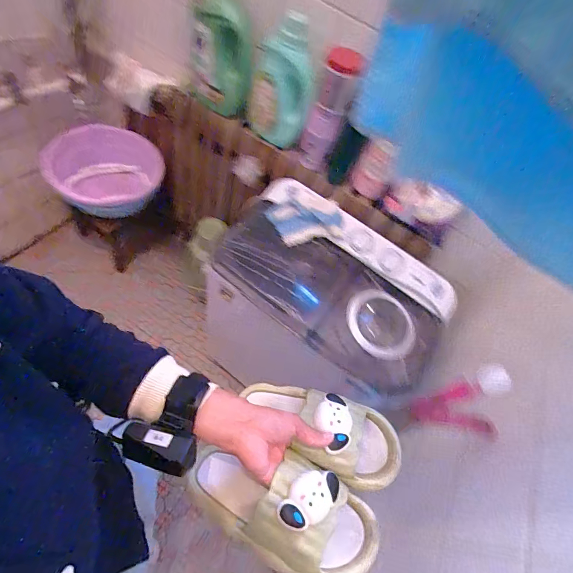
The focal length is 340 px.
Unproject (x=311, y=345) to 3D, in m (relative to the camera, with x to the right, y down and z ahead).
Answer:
(0.056, 0.131, 0.746)

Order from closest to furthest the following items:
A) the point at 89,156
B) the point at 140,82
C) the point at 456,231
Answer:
the point at 456,231 → the point at 140,82 → the point at 89,156

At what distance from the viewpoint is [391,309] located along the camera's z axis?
810 millimetres

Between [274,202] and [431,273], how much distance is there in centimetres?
45.6

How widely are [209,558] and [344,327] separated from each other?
0.862m

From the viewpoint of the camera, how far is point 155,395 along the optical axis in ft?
1.163

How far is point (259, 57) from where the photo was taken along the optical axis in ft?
2.720

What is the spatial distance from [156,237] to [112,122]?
0.418 m

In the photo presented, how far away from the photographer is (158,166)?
1.194 m

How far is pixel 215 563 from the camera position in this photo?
3.318 ft

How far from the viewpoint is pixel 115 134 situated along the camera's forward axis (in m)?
1.158

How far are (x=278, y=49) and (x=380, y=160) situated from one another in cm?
34.4

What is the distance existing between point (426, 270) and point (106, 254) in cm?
120.2

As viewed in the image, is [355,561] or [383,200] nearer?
[355,561]

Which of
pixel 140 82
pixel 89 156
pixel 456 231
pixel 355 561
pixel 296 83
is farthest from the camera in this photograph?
pixel 89 156

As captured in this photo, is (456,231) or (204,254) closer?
(456,231)

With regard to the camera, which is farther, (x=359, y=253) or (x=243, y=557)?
(x=243, y=557)

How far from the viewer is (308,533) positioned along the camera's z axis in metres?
0.352

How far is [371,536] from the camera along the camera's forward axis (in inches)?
14.48

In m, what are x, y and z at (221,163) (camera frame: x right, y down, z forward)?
(-0.198, -0.379, 1.031)

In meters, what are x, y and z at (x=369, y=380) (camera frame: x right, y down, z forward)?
(0.176, 0.200, 0.713)

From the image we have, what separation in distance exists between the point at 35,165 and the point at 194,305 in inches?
29.93

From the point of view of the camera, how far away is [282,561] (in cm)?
34.9
